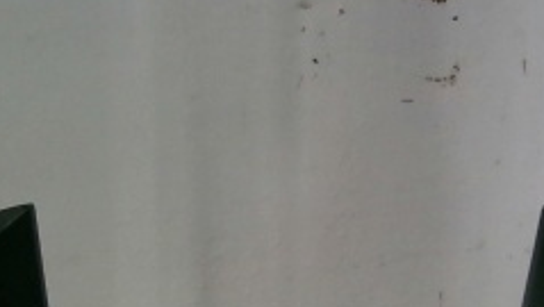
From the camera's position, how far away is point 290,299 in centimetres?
20.6

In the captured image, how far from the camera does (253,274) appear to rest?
0.668 ft

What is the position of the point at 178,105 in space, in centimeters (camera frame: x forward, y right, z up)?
(19.6, -3.7, 1.9)

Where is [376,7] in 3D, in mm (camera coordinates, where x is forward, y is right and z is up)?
(205, 41, 57)

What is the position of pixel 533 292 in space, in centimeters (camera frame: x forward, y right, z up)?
(9.7, 5.0, -2.7)

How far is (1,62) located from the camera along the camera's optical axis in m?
0.186

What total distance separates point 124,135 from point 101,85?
0.070 ft

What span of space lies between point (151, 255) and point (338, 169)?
0.084 metres

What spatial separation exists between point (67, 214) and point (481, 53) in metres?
0.181

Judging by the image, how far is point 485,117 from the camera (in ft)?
0.703

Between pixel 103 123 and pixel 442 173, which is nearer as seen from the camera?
pixel 103 123

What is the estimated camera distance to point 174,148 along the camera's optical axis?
0.645 feet

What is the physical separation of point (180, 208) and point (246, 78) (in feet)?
0.191

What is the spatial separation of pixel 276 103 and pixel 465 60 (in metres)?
0.080

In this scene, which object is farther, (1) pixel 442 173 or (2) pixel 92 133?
(1) pixel 442 173

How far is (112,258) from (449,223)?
0.142m

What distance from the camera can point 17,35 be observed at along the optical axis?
0.186 meters

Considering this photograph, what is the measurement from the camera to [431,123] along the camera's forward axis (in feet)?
0.692

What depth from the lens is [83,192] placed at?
192 mm

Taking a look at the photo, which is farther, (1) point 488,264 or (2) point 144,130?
(1) point 488,264

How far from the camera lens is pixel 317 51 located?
20.3 centimetres
